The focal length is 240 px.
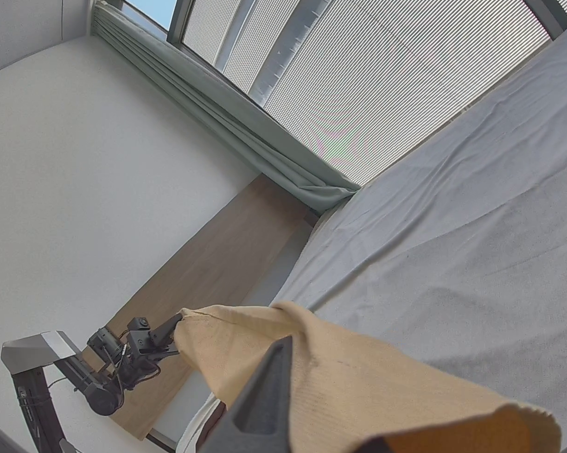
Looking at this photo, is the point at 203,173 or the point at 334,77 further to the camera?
the point at 203,173

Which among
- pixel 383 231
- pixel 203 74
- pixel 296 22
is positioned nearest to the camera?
pixel 383 231

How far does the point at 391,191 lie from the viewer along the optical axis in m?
0.875

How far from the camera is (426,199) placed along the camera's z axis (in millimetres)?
606

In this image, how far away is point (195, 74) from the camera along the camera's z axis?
124.0cm

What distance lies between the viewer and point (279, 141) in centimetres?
129.5

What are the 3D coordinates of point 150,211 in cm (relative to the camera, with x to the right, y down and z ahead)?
(-68.0, -7.2, 114.3)

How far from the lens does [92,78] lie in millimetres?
1266

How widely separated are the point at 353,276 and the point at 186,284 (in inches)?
29.28

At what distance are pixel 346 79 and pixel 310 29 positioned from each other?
0.305 m

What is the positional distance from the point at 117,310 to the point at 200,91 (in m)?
1.260

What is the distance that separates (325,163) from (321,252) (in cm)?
53.1

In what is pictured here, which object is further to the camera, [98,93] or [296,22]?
[98,93]

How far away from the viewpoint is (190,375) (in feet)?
2.825

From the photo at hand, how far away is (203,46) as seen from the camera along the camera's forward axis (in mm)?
1264

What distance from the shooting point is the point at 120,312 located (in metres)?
0.859

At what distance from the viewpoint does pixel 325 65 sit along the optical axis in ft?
3.370

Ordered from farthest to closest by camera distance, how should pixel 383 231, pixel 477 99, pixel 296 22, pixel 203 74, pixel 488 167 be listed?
pixel 203 74 → pixel 296 22 → pixel 477 99 → pixel 383 231 → pixel 488 167

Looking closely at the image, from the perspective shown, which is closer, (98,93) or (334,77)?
(334,77)

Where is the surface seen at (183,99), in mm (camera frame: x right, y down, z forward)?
(-657, -818, 1380)

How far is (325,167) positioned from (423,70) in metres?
0.701

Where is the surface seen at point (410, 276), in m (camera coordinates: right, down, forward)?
(0.264, 0.107, 0.461)

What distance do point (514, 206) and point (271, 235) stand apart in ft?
3.714
